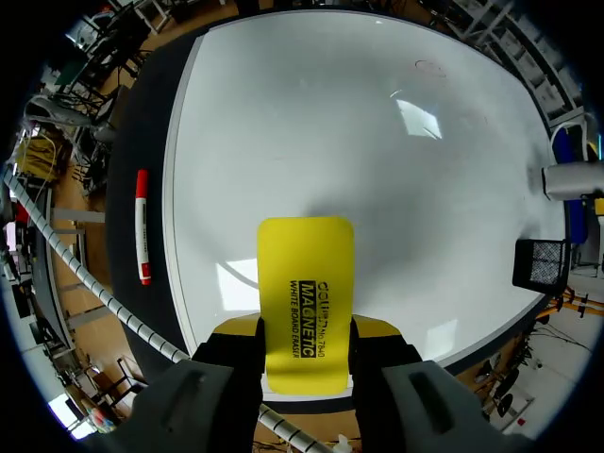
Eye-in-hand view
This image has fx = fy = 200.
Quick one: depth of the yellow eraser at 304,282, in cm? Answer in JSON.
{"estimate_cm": 9}
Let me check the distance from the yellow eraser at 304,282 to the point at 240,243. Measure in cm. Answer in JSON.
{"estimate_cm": 11}
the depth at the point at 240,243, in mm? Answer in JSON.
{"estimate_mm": 179}
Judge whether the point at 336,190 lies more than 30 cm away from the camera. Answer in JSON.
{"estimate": false}
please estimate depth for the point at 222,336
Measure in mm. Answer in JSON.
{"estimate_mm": 73}
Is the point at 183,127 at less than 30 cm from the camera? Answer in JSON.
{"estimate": true}
